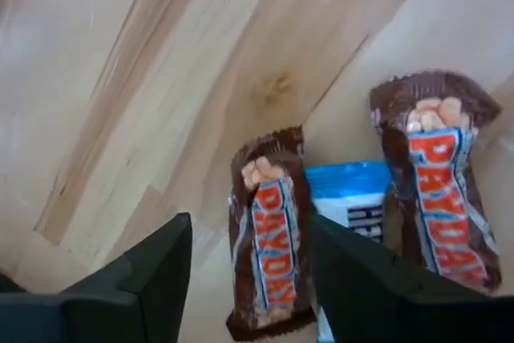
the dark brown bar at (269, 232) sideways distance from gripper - right: 0.9 cm
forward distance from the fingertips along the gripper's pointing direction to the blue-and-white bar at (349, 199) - 1.4 cm
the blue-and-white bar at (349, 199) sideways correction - right: 3.8 cm
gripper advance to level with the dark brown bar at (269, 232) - 1.2 cm
